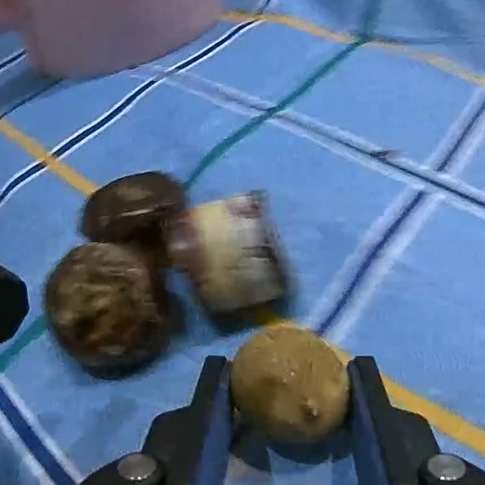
Input: Does the small round brown fruit at <286, 378> measure wider than 6 cm across? Yes or no?
Output: no
Input: I want to know how far the small round brown fruit at <286, 378> is from the camera. Use centimeters.
Output: 10.4
